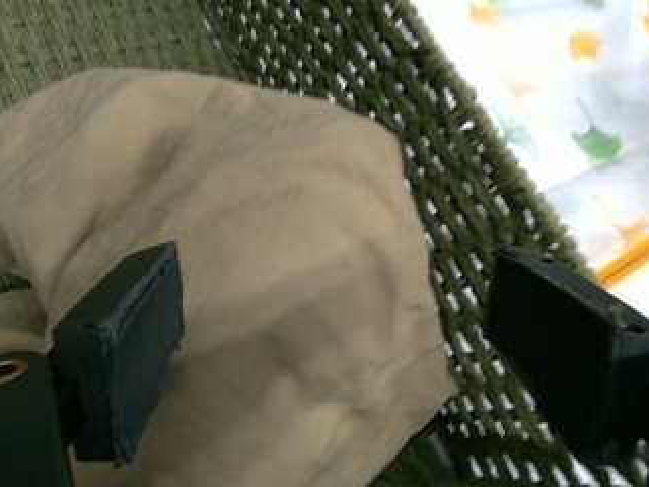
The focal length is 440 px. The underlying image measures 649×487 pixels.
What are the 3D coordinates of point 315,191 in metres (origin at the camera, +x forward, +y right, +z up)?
(0.148, -0.003, 0.017)

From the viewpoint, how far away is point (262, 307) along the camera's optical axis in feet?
0.438

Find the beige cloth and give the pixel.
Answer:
[254,266]

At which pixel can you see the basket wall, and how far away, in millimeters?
(435,153), 174 millimeters

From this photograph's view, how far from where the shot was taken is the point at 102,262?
139mm

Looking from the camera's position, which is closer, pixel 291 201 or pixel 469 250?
pixel 291 201

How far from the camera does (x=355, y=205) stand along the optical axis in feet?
0.496

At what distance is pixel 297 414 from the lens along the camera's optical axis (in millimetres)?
136

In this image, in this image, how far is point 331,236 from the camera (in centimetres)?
14.4

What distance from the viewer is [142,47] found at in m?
0.244

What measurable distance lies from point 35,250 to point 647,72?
0.562 meters

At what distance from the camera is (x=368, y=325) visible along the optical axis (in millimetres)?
146

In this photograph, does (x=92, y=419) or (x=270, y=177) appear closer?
(x=92, y=419)

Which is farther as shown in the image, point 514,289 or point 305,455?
point 305,455

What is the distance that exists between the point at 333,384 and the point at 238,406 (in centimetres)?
3.1

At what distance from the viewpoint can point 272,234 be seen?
14.0 cm

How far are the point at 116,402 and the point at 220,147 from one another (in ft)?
0.359

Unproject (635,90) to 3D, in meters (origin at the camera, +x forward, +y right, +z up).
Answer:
(0.443, 0.300, 0.148)

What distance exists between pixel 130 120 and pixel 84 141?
0.060 ft
